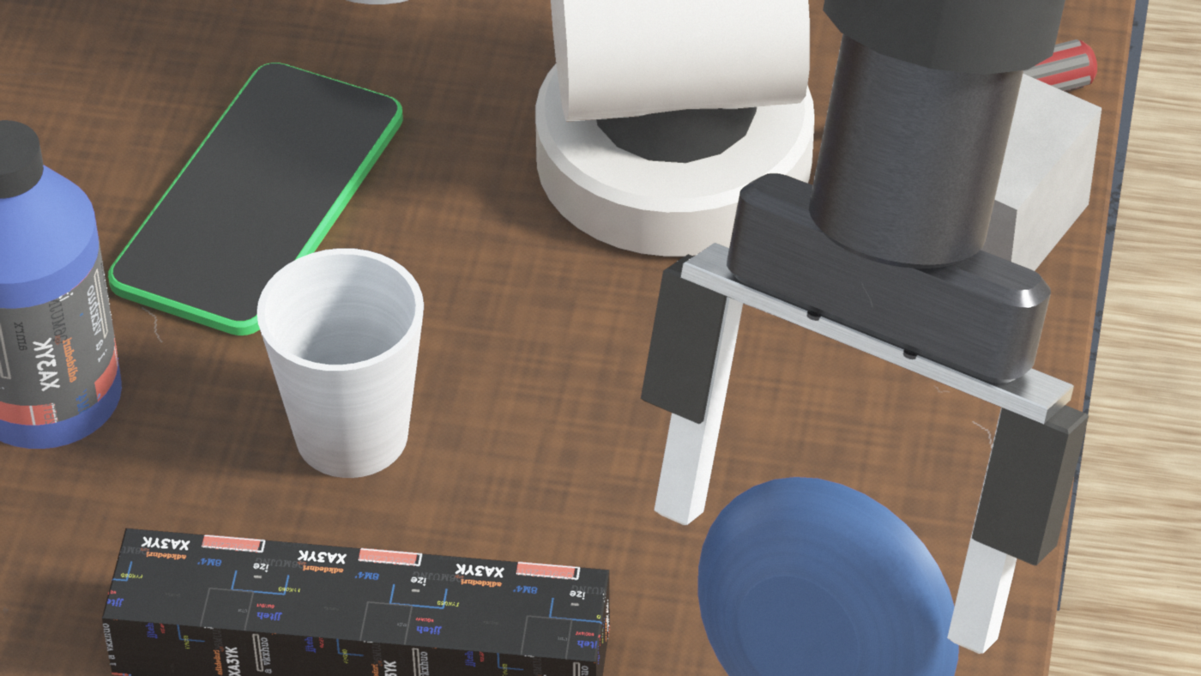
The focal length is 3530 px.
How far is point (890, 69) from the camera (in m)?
1.036
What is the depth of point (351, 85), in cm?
157.5
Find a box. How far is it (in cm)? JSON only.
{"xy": [346, 612], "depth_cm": 133.9}
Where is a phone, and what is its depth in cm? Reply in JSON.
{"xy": [255, 196], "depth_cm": 152.8}
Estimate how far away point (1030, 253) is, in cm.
149.1
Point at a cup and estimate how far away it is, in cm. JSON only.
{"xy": [344, 328], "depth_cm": 143.6}
